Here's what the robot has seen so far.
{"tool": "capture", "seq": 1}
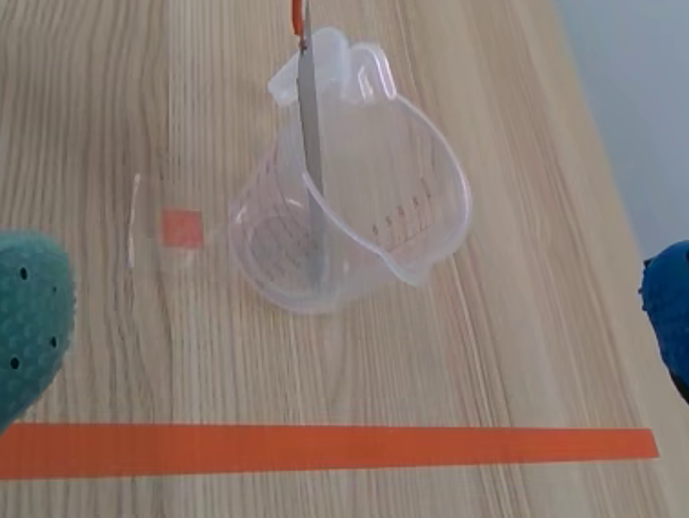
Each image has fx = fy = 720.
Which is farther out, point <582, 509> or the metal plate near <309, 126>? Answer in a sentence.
Of point <582, 509> and the metal plate near <309, 126>, the one sitting further away is point <582, 509>.
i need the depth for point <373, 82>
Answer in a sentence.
The distance from the camera to point <373, 82> comes out to 331 mm.
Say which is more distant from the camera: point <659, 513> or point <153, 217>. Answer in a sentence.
Of point <659, 513> and point <153, 217>, the camera is farther from point <659, 513>.
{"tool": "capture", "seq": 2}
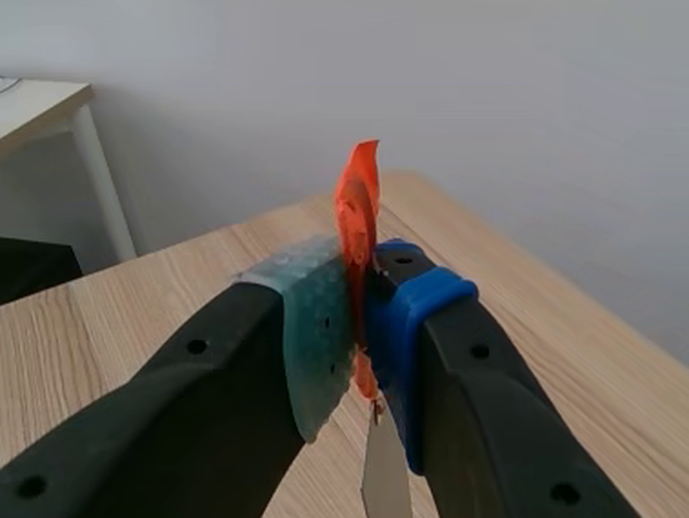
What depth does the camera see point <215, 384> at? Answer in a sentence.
In this image, the depth of point <215, 384> is roughly 86 mm.
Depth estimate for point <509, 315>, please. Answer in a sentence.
From where the picture was taken, point <509, 315> is about 626 mm away.
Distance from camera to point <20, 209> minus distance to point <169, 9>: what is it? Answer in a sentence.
Relative to point <169, 9>, point <20, 209> is further back by 304 mm.
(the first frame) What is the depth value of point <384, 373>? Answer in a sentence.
The range from the camera to point <384, 373> is 372 mm.
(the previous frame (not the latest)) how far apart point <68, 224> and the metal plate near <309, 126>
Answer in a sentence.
distance from point <68, 224> to the metal plate near <309, 126> is roughly 111 mm
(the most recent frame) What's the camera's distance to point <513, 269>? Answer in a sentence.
The scene depth at point <513, 269> is 678 mm.
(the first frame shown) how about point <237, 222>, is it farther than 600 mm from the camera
Nope
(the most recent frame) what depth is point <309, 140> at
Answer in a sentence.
From the lens, point <309, 140> is about 1129 mm away.
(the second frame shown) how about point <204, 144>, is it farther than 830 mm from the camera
Yep
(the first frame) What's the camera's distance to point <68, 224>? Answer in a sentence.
The distance from the camera to point <68, 224> is 315 mm.
